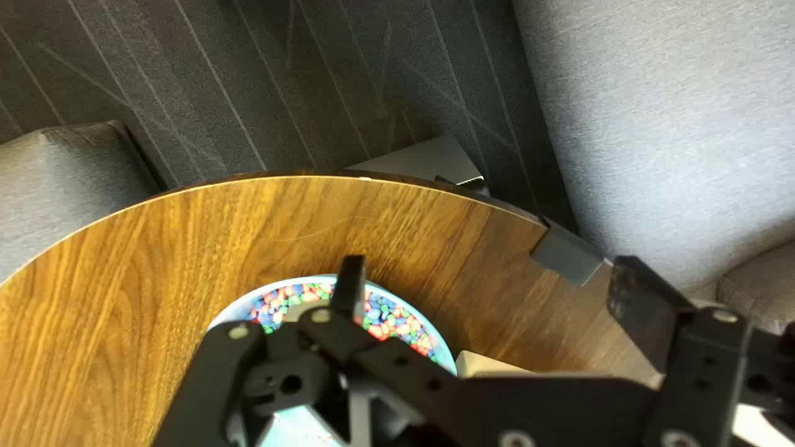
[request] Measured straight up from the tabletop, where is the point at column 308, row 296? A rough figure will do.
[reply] Measured up from the tabletop, the point at column 308, row 296 is at 5 centimeters.
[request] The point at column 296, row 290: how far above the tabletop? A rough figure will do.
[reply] The point at column 296, row 290 is 5 centimeters above the tabletop.
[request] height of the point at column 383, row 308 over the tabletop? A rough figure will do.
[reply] The point at column 383, row 308 is 5 centimeters above the tabletop.
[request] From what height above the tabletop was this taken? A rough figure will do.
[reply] The camera is 31 centimeters above the tabletop.
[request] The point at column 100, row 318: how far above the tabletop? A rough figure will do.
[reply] Relative to the tabletop, the height of the point at column 100, row 318 is 0 centimeters.
